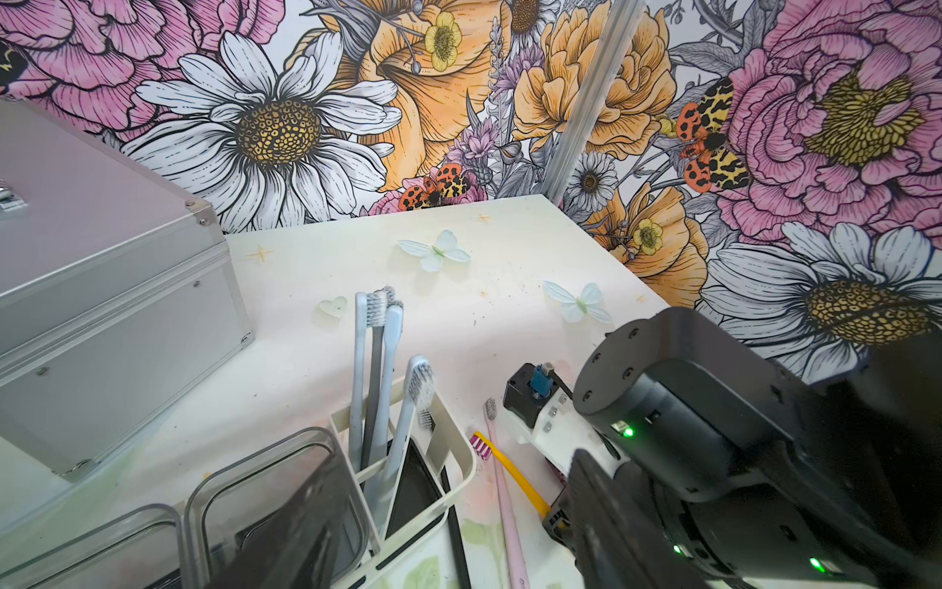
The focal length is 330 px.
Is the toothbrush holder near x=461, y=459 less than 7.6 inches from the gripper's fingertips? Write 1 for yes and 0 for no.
1
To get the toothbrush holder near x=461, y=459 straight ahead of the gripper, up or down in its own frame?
down
